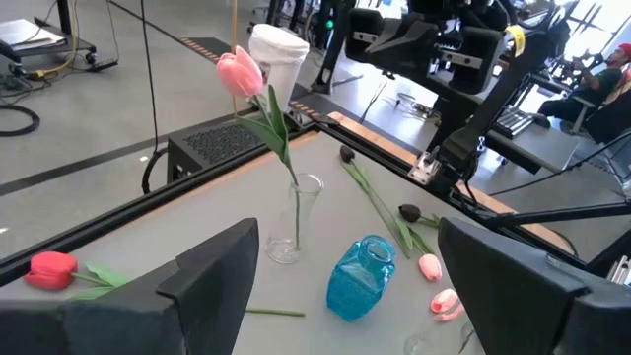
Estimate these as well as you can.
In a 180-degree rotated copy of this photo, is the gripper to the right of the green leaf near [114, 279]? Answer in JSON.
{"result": "no"}
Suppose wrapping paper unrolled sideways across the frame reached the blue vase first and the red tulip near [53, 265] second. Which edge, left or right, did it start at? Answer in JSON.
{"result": "right"}
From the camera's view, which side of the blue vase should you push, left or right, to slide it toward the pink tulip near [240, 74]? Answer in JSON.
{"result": "right"}
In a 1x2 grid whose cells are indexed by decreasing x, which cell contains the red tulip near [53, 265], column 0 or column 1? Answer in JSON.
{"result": "column 1"}
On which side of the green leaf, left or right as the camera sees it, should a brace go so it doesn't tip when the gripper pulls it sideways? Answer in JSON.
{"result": "right"}
